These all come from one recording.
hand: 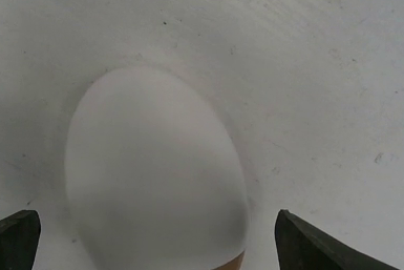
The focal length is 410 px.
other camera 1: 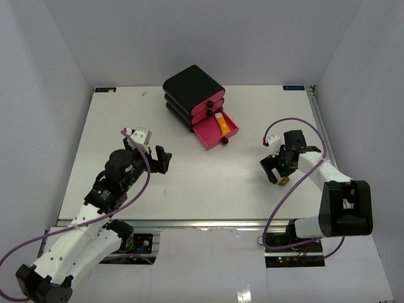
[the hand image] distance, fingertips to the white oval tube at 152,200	8 millimetres
